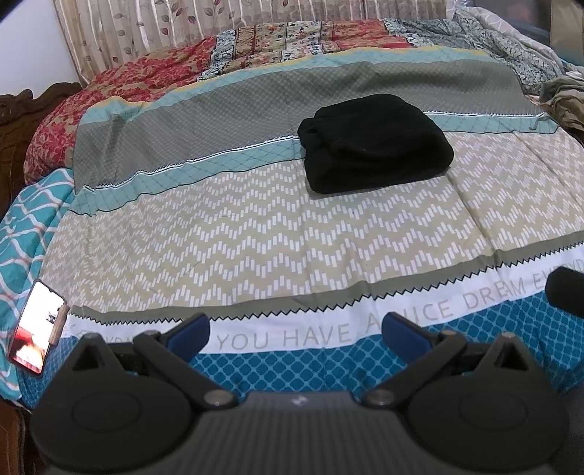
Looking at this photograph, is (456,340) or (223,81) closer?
(456,340)

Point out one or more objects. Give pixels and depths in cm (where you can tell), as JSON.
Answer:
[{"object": "patterned bedspread", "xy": [256, 234], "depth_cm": 34.6}, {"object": "phone", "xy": [37, 335]}, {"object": "black pants", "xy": [374, 144], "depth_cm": 33.0}]

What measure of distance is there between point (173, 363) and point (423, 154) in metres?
0.362

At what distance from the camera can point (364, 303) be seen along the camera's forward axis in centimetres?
24.8

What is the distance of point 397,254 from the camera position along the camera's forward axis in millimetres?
278

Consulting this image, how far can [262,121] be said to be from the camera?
1.884ft

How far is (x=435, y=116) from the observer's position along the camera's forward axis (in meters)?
0.452

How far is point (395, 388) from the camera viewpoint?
6.1cm

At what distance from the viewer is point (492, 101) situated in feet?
1.558

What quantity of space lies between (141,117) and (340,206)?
620 mm

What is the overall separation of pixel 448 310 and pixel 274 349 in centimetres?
16.7

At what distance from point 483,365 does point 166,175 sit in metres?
0.580

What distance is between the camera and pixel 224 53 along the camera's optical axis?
2.626 ft

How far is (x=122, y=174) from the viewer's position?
56.9cm

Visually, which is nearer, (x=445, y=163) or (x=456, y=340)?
(x=456, y=340)

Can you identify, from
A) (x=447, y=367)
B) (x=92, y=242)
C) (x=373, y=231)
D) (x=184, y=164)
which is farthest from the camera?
(x=184, y=164)

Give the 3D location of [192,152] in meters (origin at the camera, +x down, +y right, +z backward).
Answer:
(-0.187, -0.217, -0.553)

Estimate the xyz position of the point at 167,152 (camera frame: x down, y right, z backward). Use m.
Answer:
(-0.200, -0.289, -0.570)
